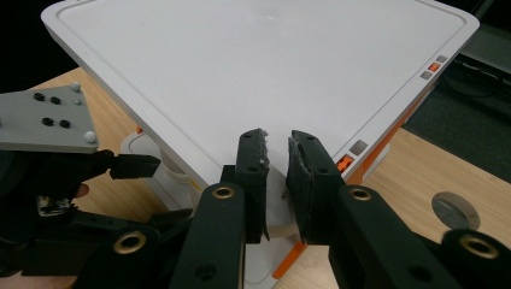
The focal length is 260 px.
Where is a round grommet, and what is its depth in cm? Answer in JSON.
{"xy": [453, 211], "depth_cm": 29.4}
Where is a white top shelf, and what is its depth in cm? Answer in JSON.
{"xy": [259, 59], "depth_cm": 16.8}
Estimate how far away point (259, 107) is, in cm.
13.2
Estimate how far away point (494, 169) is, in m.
1.116
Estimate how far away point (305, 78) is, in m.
0.156
